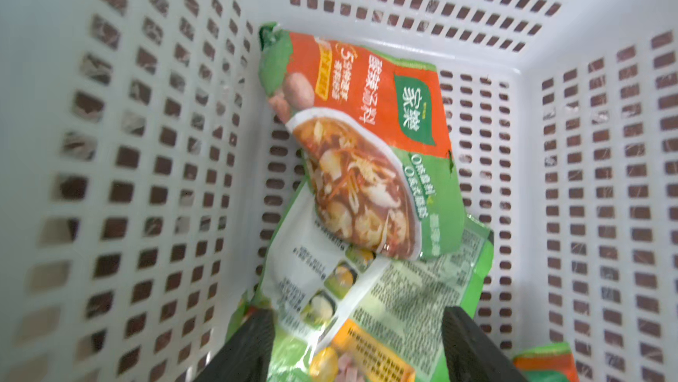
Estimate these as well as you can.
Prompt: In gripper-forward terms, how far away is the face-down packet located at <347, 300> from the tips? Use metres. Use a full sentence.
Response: Projected onto the approach axis, the distance from the fingertips to the face-down packet located at <347, 300> comes to 0.034 metres.

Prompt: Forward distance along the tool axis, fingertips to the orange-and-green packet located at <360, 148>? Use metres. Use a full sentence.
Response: Along the gripper's pointing direction, the orange-and-green packet located at <360, 148> lies ahead of the fingertips by 0.073 metres.

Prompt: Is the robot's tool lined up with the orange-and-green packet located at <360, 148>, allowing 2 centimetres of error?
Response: Nope.

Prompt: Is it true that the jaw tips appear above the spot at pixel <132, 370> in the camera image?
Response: Yep.

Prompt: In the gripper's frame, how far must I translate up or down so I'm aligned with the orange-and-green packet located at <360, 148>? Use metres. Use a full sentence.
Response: For the arm to point straight at the orange-and-green packet located at <360, 148>, its up/down shift in the gripper's frame is 0.032 metres up.

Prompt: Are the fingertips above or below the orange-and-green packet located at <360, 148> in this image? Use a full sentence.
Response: The fingertips appear below the orange-and-green packet located at <360, 148> in the image.

